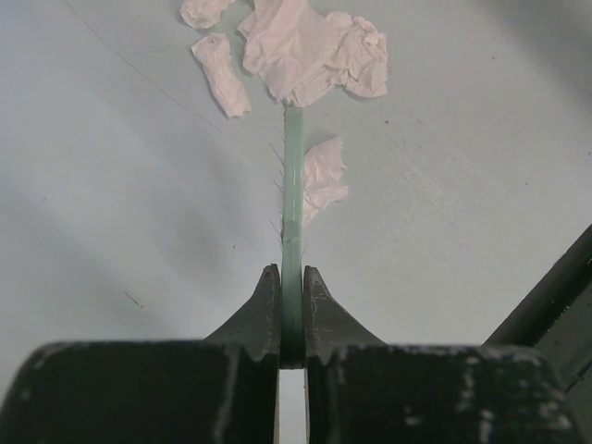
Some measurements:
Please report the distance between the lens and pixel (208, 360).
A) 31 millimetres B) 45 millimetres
B) 45 millimetres
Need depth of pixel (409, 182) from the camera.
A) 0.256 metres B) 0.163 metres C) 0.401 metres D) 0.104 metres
C) 0.401 metres
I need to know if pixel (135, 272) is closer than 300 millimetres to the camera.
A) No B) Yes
A) No
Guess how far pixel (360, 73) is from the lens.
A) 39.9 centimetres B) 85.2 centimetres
A) 39.9 centimetres
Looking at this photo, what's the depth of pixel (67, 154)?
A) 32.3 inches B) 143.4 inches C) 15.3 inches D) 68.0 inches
C) 15.3 inches
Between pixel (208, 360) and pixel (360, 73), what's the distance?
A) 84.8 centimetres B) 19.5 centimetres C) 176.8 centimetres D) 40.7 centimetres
D) 40.7 centimetres
